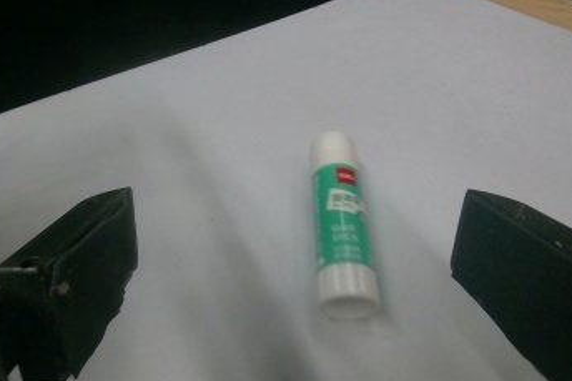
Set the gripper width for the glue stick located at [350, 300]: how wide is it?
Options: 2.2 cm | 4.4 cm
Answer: 2.2 cm
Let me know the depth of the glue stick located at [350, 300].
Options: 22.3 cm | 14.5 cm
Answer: 14.5 cm
